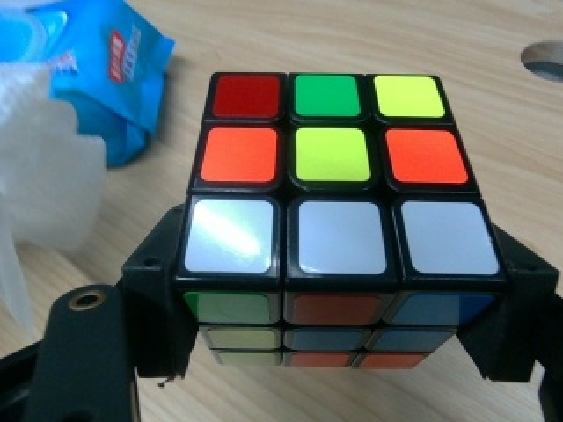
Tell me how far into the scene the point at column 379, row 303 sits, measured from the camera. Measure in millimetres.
Looks like 72 millimetres.
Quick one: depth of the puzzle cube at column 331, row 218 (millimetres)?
About 74 millimetres from the camera.
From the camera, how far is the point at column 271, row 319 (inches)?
I'd estimate 3.1 inches.
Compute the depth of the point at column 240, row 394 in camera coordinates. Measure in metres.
0.168 metres.
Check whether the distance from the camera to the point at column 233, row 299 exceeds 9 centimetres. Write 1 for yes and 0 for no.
0
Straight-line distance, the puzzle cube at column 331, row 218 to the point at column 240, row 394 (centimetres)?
About 12.6 centimetres, straight-line.
